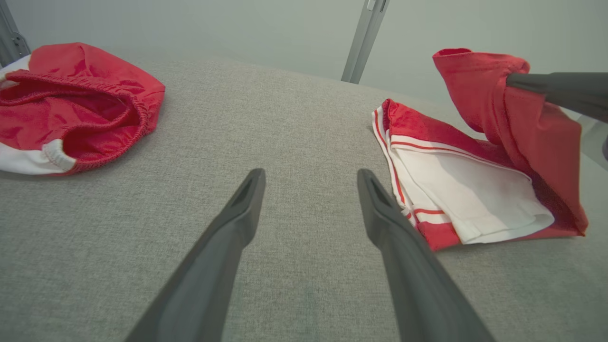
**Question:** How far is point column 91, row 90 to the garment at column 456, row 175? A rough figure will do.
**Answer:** 36 centimeters.

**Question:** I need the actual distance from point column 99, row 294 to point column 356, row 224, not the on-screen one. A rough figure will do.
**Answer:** 18 centimeters.

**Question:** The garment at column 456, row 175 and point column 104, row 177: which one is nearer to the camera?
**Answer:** Point column 104, row 177.

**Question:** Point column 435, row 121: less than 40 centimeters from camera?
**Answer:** Yep.

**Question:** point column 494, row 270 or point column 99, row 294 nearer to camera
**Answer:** Point column 99, row 294.

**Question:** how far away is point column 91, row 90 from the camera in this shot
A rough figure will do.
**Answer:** 20 centimeters.

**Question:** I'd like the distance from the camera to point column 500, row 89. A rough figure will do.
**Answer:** 20 centimeters.

